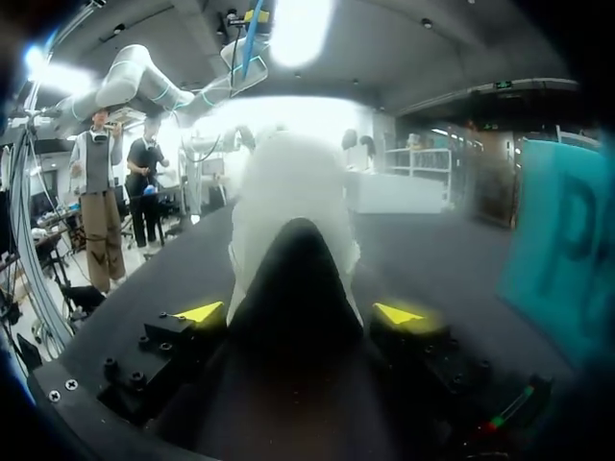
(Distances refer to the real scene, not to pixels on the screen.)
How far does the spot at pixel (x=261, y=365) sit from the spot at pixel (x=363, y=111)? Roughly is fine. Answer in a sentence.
From the spot at pixel (x=363, y=111) to the spot at pixel (x=261, y=365) it is 5.8 meters.

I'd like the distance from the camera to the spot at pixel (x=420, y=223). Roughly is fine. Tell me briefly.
The depth of the spot at pixel (x=420, y=223) is 0.4 meters.

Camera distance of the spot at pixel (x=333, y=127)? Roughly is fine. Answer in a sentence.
Measured from the camera, the spot at pixel (x=333, y=127) is 4.5 meters away.

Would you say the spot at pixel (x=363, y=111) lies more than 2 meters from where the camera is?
yes

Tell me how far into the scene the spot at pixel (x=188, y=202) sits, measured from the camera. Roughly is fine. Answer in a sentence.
From the lens, the spot at pixel (x=188, y=202) is about 2.0 meters away.

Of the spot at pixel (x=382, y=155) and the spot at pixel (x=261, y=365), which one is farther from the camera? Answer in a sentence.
Of the spot at pixel (x=261, y=365) and the spot at pixel (x=382, y=155), the camera is farther from the spot at pixel (x=382, y=155).

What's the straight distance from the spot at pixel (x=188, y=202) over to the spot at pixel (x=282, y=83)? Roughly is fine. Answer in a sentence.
The vector from the spot at pixel (x=188, y=202) to the spot at pixel (x=282, y=83) has a length of 4.0 meters.

